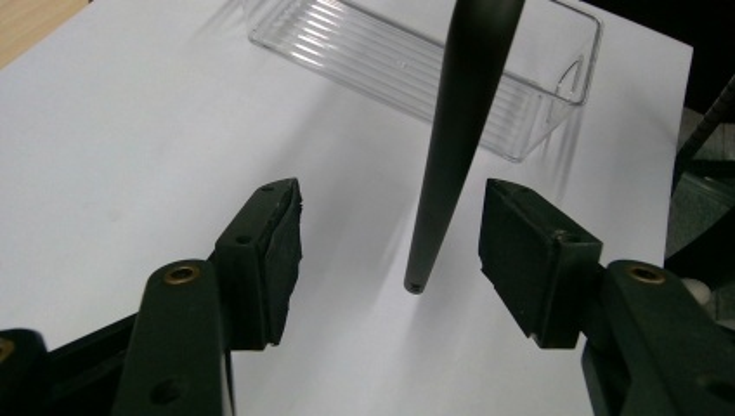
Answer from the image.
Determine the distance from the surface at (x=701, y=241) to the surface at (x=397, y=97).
16 inches
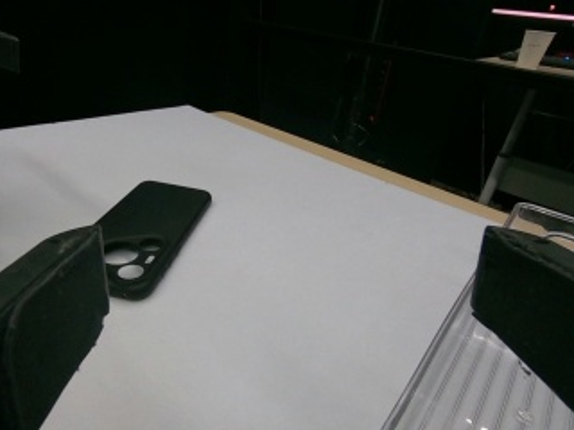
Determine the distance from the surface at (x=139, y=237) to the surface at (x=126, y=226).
1 inch
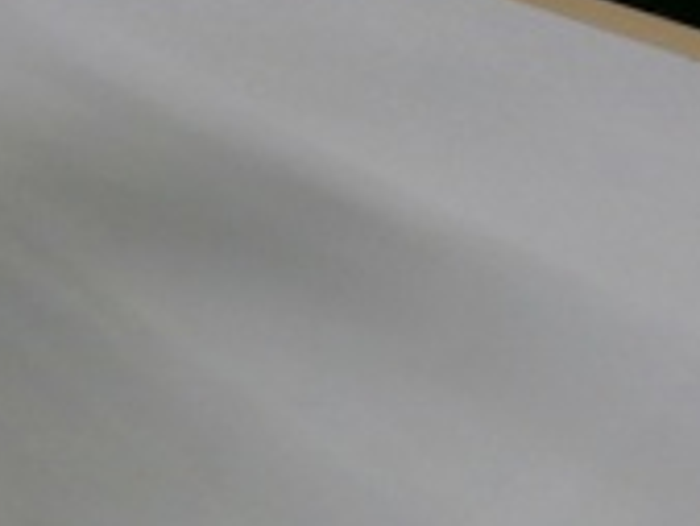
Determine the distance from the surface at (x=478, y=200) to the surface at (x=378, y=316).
3 inches
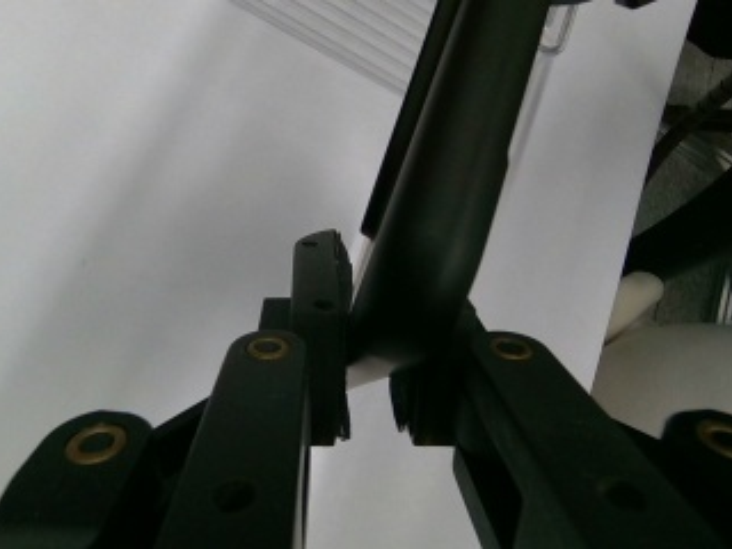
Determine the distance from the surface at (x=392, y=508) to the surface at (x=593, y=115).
11 inches
